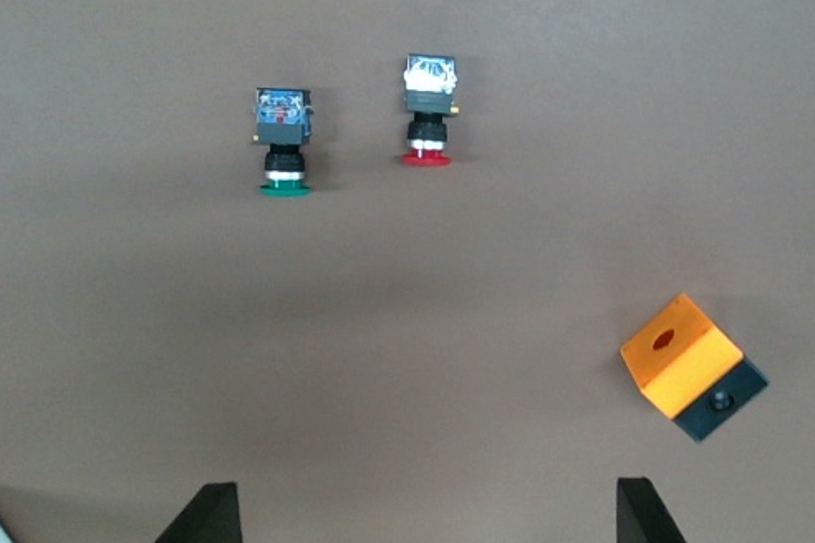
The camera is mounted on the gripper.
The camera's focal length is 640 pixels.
Q: If the robot picked up the orange block near x=689, y=363, which way would it have to carry it in the image to reach the red button near x=424, y=110, down or up?
A: Up
Q: For the orange block near x=689, y=363 to end up at the red button near x=424, y=110, does it shift right or left?
A: Left
